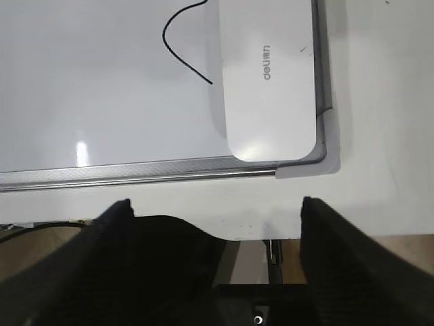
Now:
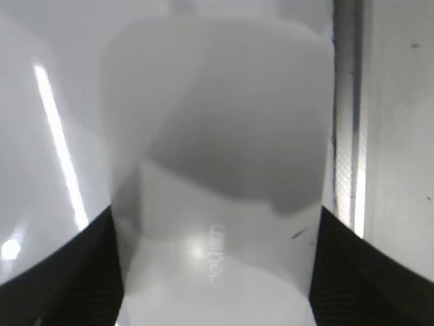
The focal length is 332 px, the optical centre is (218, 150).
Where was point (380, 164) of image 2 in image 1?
out of view
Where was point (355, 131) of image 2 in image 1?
out of view
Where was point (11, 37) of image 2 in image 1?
out of view
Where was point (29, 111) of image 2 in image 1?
out of view
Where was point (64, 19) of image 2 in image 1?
out of view
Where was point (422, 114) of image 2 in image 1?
out of view
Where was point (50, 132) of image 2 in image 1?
out of view
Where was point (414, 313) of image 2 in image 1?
on the gripper
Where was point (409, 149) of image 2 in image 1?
out of view
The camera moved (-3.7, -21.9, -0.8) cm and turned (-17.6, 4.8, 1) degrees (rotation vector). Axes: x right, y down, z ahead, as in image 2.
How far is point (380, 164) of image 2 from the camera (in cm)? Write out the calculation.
Match in image 1: out of view, so can't triangulate
Depth by eye ≈ 20.1 cm
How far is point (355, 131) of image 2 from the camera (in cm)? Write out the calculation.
Match in image 1: out of view, so can't triangulate
Depth by eye ≈ 19.0 cm
